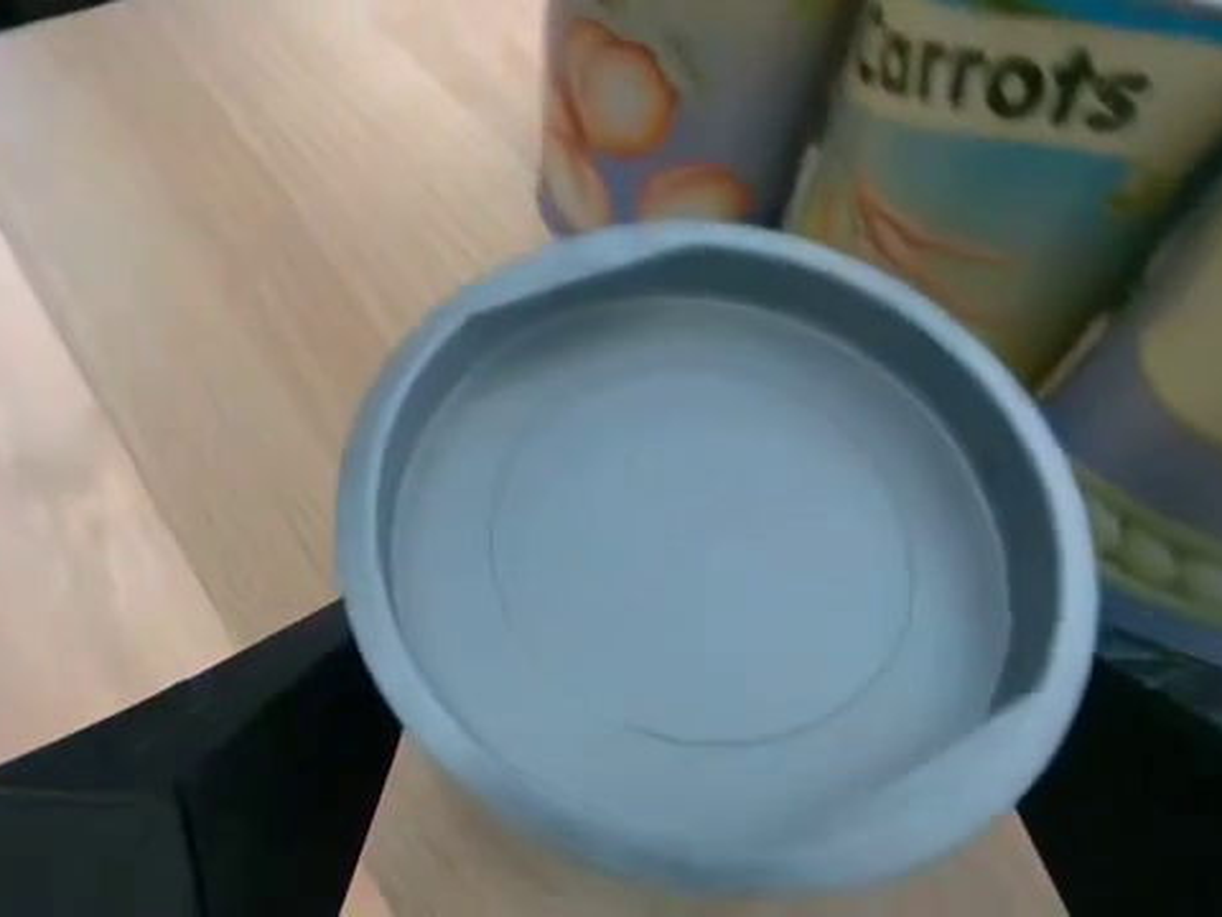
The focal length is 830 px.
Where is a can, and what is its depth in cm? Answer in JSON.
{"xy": [683, 80], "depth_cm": 15.4}
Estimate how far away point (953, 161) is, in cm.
12.7
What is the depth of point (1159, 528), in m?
0.12
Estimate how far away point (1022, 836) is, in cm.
13.8
